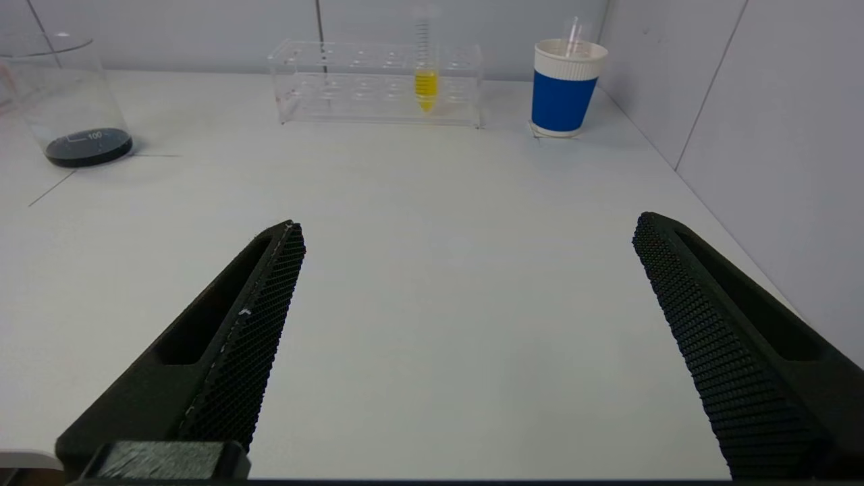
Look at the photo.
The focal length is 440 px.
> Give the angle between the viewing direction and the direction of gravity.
52 degrees
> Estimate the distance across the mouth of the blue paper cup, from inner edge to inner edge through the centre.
65 mm
